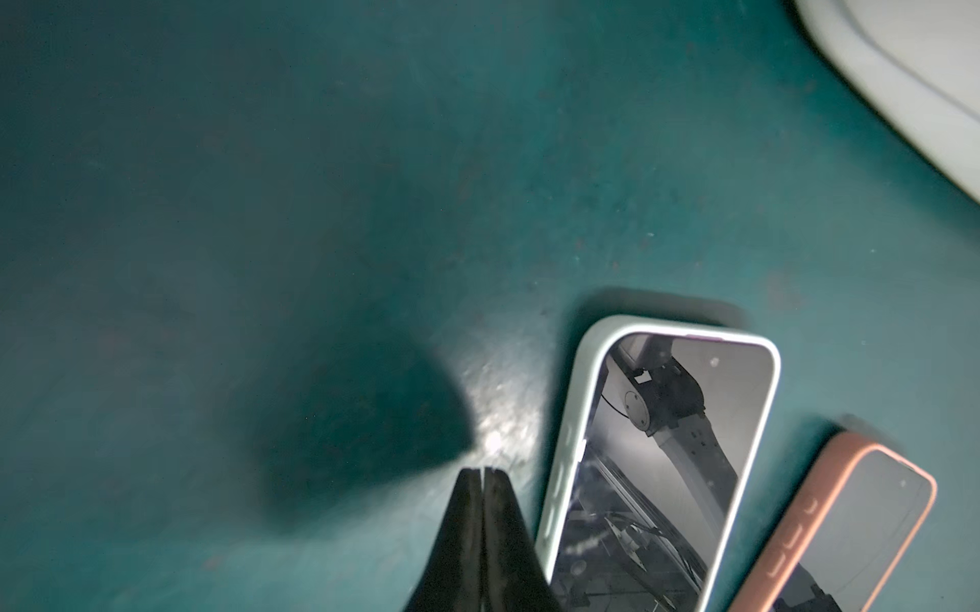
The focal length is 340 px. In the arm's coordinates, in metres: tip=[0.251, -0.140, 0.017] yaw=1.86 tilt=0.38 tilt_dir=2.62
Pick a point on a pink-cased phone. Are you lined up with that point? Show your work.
Pink-cased phone: pixel (849, 447)
Where the gripper would land: (485, 491)
Offset right in the image ≈ 0.156 m
Offset up in the image ≈ -0.017 m (measured in the arm's xy plane; from this camera angle, the point appears above the landing spot)
Image right, in the arm's axes = (cos(yaw), sin(yaw)) = (cos(1.86), sin(1.86)) = (-0.285, 0.958)
Image up, in the arm's axes = (-sin(yaw), cos(yaw)) = (-0.958, -0.285)
Move = offset right × image right + offset up × image up = 0.156 × (-0.285, 0.958) + (-0.017) × (-0.958, -0.285) = (-0.028, 0.154) m
New position = tip + move = (0.251, -0.140) + (-0.028, 0.154) = (0.223, 0.014) m
Distance to move = √((-0.028)² + 0.154²) = 0.157 m
Lined up (within 0.02 m)? 0.157 ≥ 0.02, so no
